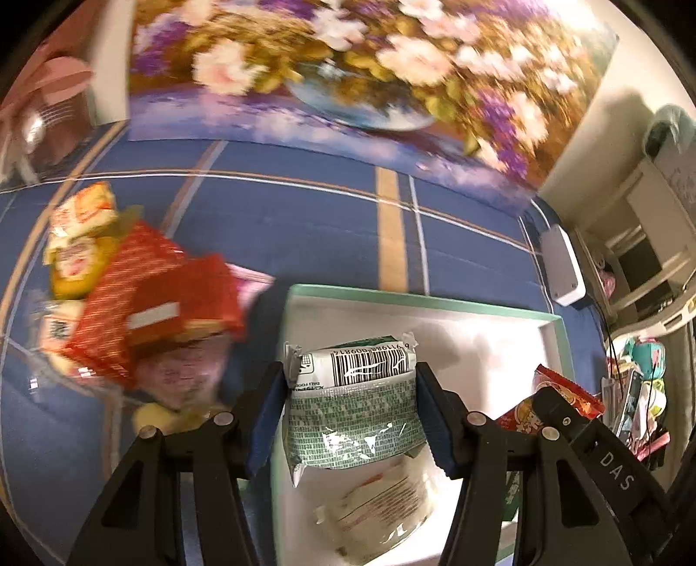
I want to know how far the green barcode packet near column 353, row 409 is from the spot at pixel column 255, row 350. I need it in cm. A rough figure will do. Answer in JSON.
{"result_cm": 10}
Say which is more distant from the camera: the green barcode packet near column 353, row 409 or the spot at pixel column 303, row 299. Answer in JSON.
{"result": "spot at pixel column 303, row 299"}
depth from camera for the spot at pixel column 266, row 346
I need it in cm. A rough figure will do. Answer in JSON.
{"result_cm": 18}
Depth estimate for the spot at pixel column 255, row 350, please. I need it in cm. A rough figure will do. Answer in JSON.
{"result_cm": 17}
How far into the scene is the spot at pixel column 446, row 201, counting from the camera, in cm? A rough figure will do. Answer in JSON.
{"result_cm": 30}
